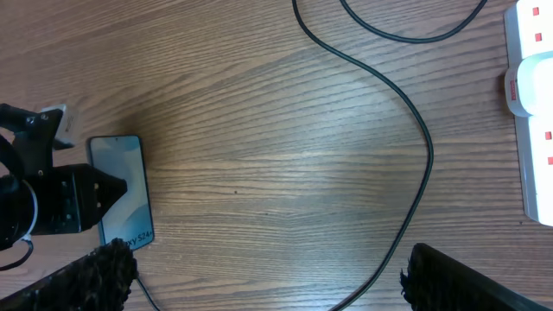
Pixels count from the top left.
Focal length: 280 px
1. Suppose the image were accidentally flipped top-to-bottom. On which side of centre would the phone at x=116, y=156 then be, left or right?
left
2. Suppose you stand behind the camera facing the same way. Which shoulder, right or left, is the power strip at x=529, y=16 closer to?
right
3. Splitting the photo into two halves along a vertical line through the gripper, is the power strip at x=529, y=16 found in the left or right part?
right
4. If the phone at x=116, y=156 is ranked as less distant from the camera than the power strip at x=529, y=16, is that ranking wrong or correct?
wrong
